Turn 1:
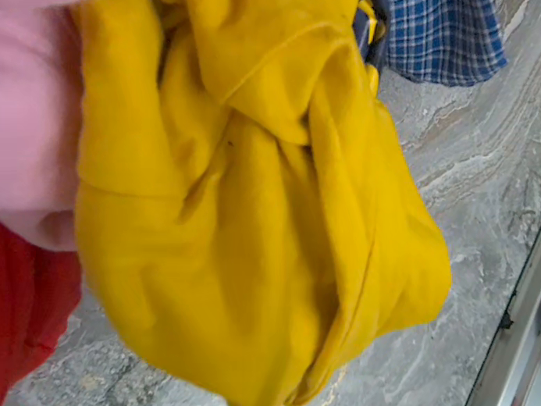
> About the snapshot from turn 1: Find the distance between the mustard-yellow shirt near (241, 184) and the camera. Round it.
Maybe 12 centimetres.
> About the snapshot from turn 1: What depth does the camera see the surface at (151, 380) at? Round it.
It's 22 centimetres away.
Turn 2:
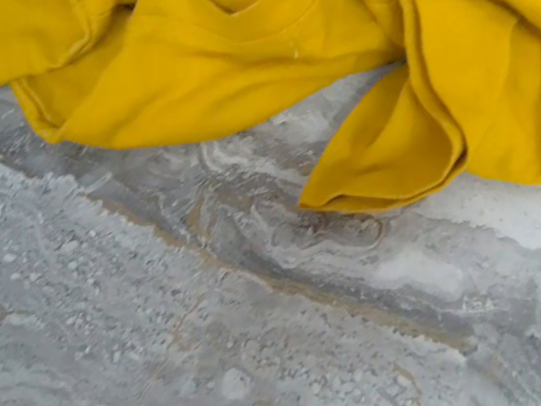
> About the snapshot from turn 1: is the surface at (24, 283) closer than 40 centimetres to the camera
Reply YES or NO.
YES.
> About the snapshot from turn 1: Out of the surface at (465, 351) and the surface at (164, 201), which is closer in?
The surface at (164, 201) is closer.
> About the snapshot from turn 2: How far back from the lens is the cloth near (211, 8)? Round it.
It's about 20 centimetres away.
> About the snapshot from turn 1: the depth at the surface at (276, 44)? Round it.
I'd say 11 centimetres.
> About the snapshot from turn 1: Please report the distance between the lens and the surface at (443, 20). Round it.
Maybe 21 centimetres.
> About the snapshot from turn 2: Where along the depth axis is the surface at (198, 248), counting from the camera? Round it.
Its depth is about 22 centimetres.
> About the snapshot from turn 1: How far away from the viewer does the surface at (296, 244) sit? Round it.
Maybe 12 centimetres.
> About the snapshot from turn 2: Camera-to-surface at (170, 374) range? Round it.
20 centimetres from the camera.
